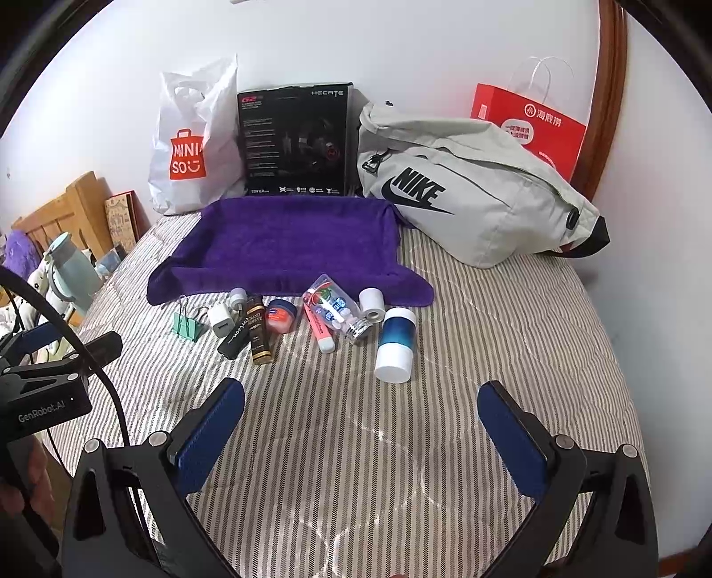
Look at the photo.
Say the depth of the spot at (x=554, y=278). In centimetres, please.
40.2 centimetres
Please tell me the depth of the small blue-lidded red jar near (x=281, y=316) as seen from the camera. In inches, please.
11.8 inches
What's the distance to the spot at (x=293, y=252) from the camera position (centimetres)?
39.8 centimetres
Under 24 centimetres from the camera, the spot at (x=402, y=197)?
no
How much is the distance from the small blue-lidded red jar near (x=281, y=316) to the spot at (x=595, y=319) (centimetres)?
49.3 centimetres
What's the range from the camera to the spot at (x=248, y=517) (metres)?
0.168 metres
